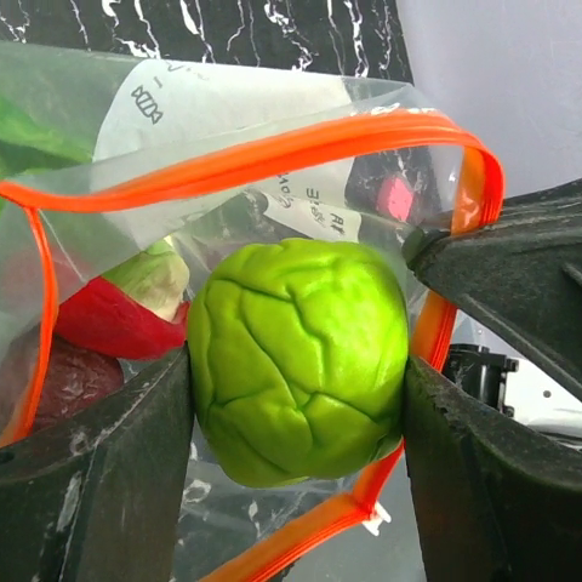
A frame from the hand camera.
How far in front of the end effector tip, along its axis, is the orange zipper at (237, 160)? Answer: Something like 14 millimeters.
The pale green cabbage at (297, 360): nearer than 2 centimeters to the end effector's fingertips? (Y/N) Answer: N
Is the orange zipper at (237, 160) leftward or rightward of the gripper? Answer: The answer is left.
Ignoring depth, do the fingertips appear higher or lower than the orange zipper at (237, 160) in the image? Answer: The fingertips are lower in the image.
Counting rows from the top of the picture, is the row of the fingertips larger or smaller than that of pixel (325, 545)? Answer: The row number is smaller for the fingertips.
